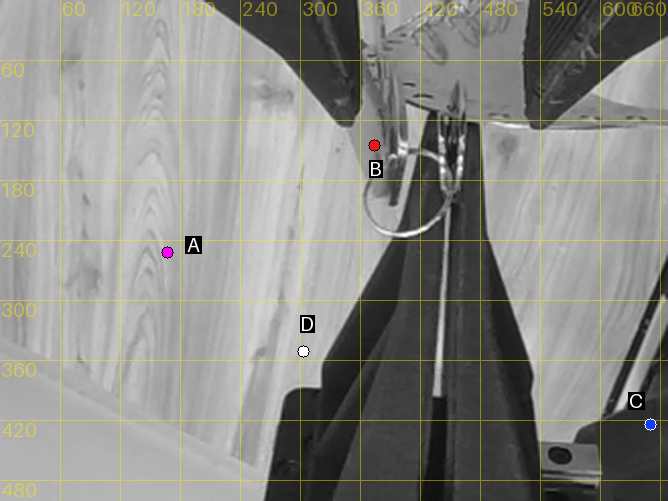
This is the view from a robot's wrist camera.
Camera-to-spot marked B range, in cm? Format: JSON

{"answer_cm": 16.1}

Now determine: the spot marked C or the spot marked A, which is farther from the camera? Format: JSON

{"answer": "spot marked A"}

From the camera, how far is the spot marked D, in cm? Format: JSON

{"answer_cm": 67.6}

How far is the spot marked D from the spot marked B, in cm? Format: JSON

{"answer_cm": 52.4}

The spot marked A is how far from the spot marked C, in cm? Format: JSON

{"answer_cm": 41.4}

